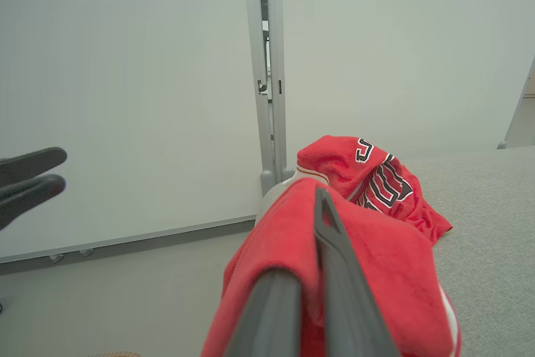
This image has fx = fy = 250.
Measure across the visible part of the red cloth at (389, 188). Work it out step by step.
Real span ≈ 20.0 cm
Edges: (310, 144), (445, 219)
Span in the image = sqrt((445 - 310)^2 + (219 - 144)^2) = 154 px
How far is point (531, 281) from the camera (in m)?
0.247
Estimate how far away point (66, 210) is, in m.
0.645
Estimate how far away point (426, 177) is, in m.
0.447
